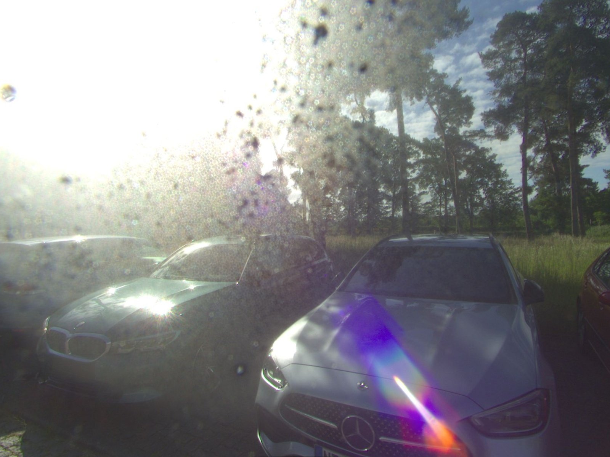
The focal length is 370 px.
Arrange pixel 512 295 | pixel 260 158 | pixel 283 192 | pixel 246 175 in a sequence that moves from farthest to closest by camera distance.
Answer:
pixel 260 158
pixel 246 175
pixel 283 192
pixel 512 295

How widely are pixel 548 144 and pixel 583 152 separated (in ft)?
14.4

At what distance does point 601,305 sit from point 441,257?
5.45 ft

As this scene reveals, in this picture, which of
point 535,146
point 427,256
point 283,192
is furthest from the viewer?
point 535,146

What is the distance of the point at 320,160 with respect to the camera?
9.79 metres

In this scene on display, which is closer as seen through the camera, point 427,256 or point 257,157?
point 427,256

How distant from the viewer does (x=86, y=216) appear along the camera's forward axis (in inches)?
2256

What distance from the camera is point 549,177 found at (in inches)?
1890

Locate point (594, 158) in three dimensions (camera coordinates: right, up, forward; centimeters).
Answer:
(3011, 700, 3981)

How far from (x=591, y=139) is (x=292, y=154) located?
143 feet

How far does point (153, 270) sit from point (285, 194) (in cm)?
511

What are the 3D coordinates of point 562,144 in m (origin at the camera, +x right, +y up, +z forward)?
(31.28, 9.82, 46.48)

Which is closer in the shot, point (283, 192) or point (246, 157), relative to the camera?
point (283, 192)

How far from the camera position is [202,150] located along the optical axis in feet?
28.2

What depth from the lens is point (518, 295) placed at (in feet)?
9.63

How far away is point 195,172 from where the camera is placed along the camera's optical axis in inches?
447

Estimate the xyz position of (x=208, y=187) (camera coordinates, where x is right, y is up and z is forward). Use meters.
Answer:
(-6.23, 2.51, 24.05)

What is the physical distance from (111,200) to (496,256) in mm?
29710

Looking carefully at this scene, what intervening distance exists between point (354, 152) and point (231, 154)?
4.14 m

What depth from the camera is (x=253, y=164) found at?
23485 millimetres

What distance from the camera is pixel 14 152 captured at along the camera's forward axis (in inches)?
764

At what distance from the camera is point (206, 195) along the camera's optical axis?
24073 mm

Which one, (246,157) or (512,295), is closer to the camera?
(512,295)
